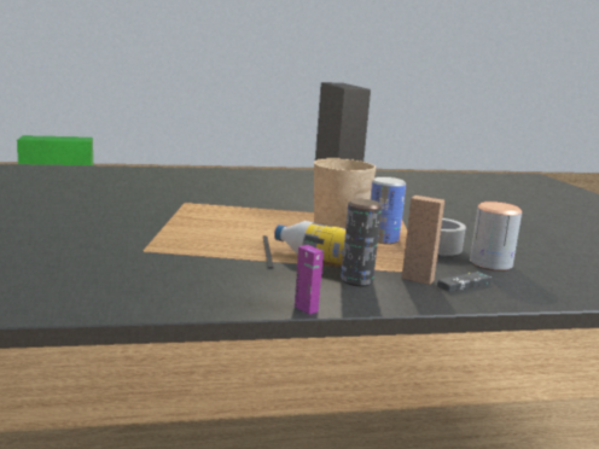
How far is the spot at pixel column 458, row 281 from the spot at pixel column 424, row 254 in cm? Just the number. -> 7.0
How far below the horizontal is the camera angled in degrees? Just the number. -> 16
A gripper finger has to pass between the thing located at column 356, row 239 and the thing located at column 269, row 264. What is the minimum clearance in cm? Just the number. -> 11.6
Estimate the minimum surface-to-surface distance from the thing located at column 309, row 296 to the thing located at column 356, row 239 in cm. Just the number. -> 11.6
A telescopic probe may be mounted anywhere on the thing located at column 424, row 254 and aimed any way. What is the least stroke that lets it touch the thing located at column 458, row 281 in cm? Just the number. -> 1.1
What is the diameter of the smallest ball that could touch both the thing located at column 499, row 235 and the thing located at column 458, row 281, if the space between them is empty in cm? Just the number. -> 5.3
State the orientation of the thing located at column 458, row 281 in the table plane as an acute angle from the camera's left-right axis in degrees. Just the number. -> 34
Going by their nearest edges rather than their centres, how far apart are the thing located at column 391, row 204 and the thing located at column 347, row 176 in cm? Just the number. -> 2.9
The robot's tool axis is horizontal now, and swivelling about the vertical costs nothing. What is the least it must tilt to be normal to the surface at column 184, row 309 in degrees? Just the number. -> 90
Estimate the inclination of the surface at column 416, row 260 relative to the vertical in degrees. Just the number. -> 0
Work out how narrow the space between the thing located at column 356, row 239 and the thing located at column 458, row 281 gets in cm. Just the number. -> 10.4
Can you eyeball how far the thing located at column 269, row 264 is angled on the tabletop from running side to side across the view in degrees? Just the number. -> 84
